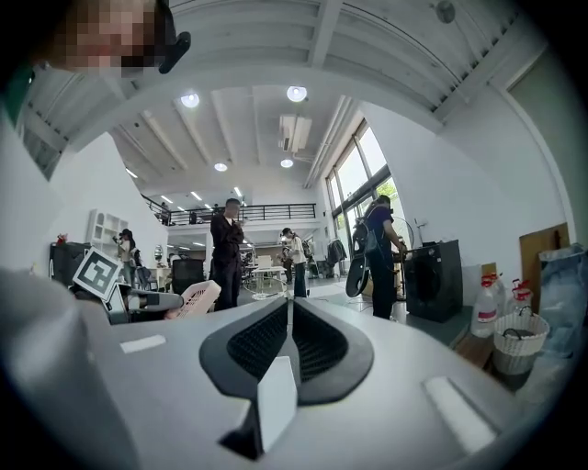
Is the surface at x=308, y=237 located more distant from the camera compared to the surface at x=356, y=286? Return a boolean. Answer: True
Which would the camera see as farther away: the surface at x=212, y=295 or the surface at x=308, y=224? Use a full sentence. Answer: Of the surface at x=212, y=295 and the surface at x=308, y=224, the one sitting further away is the surface at x=308, y=224.
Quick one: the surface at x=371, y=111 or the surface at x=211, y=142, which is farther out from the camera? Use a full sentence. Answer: Comparing the surface at x=371, y=111 and the surface at x=211, y=142, the more distant object is the surface at x=211, y=142.
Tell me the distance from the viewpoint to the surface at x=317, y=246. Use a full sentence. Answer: The camera depth at the surface at x=317, y=246 is 21ft.
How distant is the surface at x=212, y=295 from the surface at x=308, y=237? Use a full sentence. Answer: The distance from the surface at x=308, y=237 to the surface at x=212, y=295 is 23ft.
